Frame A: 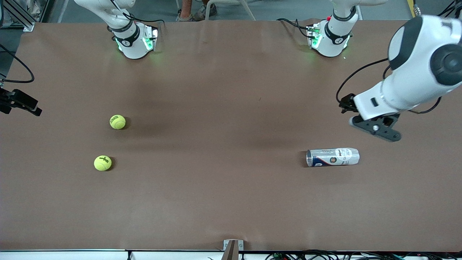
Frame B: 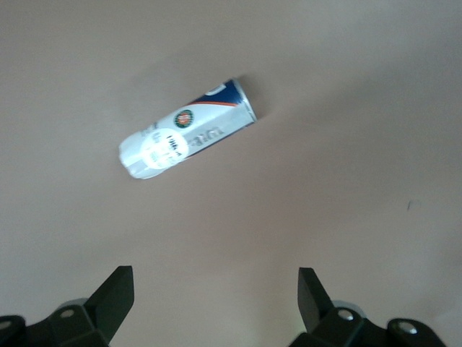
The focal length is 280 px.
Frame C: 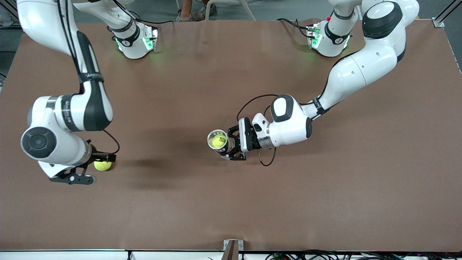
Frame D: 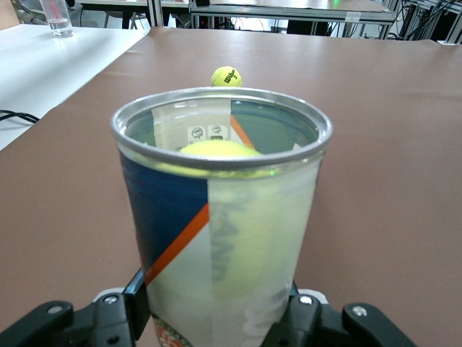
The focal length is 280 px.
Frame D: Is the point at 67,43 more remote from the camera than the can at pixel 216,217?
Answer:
yes
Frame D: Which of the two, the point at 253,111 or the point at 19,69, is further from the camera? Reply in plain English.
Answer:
Comparing the point at 19,69 and the point at 253,111, the more distant object is the point at 19,69.
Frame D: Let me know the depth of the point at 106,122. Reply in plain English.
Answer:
Relative to the camera, the point at 106,122 sits at a depth of 549 mm.
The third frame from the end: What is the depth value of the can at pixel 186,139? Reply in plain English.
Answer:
The range from the camera to the can at pixel 186,139 is 410 mm.
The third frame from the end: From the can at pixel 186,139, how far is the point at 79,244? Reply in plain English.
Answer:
The point at 79,244 lies at a distance from the can at pixel 186,139 of about 322 mm.
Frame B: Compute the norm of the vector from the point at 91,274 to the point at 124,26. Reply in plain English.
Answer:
From the point at 91,274 to the point at 124,26 it is 462 mm.
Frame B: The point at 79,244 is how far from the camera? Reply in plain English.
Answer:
The camera is separated from the point at 79,244 by 538 mm.
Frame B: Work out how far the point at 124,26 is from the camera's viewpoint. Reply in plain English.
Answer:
The z-distance from the camera to the point at 124,26 is 427 mm.
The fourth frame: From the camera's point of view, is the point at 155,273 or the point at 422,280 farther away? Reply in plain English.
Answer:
Depth comparison of the point at 422,280 and the point at 155,273: the farther is the point at 422,280.
